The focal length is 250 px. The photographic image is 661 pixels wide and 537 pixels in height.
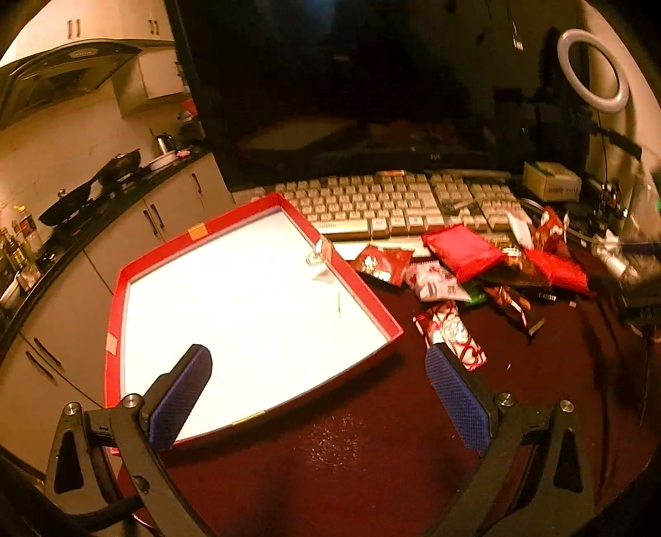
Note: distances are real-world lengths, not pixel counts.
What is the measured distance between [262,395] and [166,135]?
6.307ft

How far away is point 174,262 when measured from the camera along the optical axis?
1.032 ft

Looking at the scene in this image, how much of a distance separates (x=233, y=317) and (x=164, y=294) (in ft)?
0.383

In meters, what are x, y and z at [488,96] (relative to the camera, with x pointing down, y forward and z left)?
(-0.266, 0.253, -0.256)

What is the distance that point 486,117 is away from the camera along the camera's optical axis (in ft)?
0.918

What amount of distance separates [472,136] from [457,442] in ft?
1.328

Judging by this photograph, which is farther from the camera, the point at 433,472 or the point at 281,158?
the point at 281,158

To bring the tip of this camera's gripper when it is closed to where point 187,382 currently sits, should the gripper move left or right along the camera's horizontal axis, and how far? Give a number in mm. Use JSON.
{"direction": "left", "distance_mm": 50}

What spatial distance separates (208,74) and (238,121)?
97mm

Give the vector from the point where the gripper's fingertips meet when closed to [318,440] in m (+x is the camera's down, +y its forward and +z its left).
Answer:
(0.081, 0.020, 0.000)

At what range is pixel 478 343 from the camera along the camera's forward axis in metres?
0.184

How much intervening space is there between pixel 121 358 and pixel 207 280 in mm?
140

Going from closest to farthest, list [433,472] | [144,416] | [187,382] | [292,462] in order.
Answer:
[144,416] → [187,382] → [433,472] → [292,462]

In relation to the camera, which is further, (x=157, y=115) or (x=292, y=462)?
(x=157, y=115)

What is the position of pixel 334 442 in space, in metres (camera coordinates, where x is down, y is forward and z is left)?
(0.116, 0.147, -0.010)

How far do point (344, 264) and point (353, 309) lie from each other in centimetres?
4.2

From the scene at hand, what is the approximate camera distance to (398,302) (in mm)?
237

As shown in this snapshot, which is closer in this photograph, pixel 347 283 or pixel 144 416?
pixel 144 416

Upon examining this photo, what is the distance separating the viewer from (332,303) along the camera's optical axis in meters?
0.227

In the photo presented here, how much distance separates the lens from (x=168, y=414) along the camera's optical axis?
66 mm

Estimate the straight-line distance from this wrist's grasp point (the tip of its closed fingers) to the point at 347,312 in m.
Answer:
0.091

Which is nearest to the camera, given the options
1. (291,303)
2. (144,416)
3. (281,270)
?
(144,416)

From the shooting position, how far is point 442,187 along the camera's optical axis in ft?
1.098

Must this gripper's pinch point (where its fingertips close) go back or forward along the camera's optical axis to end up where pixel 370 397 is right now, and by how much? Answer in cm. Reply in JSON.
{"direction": "forward", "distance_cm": 3.9}

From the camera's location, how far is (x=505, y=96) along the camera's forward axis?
9.54 inches

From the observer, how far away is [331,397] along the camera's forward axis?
176mm

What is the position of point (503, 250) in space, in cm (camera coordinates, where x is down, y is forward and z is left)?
(-2.4, 22.1, -19.6)
